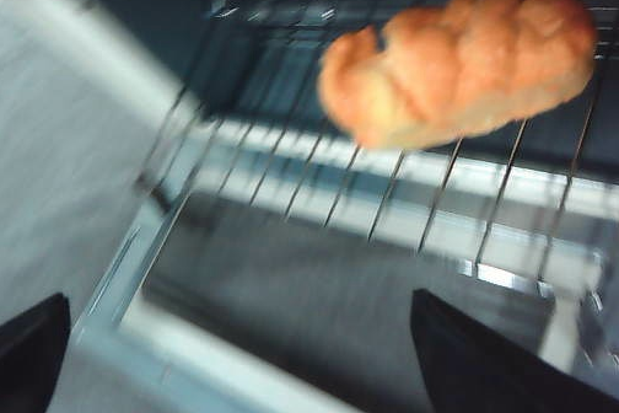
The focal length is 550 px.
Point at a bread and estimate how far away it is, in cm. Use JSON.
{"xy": [482, 62], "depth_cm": 20.5}
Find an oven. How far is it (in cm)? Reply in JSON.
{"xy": [249, 301], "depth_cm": 35.5}
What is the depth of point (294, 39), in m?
0.41
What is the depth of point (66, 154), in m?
0.53
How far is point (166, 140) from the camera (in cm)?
46.7
